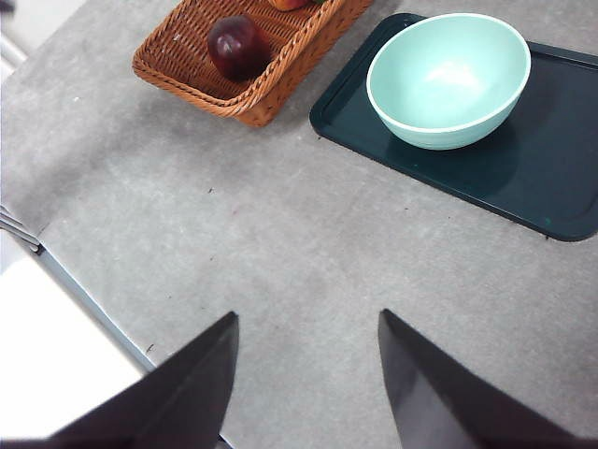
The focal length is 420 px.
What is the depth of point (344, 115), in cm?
41.3
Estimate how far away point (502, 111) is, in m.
0.30
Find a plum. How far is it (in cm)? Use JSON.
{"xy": [239, 47], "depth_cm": 44.1}
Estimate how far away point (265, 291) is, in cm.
35.4
